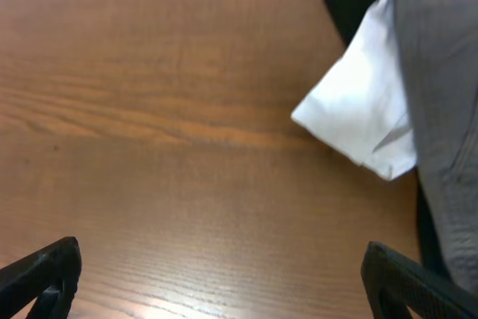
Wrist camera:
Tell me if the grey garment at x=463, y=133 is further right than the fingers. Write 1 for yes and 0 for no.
1
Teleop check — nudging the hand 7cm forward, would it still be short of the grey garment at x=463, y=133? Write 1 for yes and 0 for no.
1
